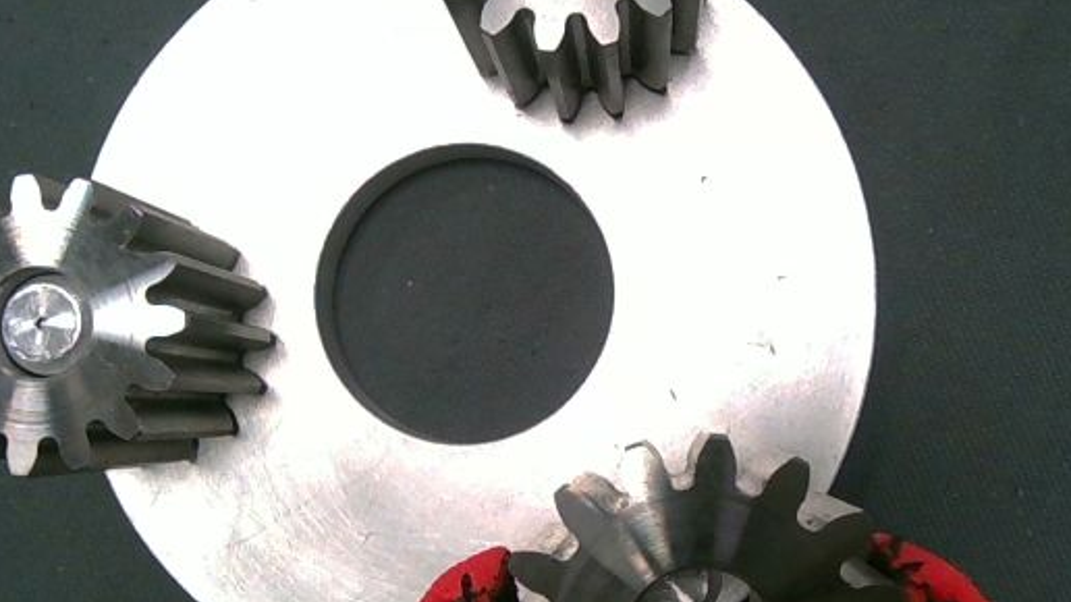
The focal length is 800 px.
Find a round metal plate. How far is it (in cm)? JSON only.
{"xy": [326, 69], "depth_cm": 14.0}
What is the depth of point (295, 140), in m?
0.140
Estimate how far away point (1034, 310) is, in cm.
14.6
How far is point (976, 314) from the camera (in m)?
0.146
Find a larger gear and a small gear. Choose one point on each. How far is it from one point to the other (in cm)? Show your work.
Larger gear: at (700, 584), depth ≈ 8.9 cm
Small gear: at (100, 335), depth ≈ 11.3 cm
Offset in the image plane ≈ 8.8 cm
Depth offset = 11.3 − 8.9 = 2.4 cm
Distance = √(offset in the image plane² + depth offset²) = √(8.8² + 2.4²) = 9.1 cm
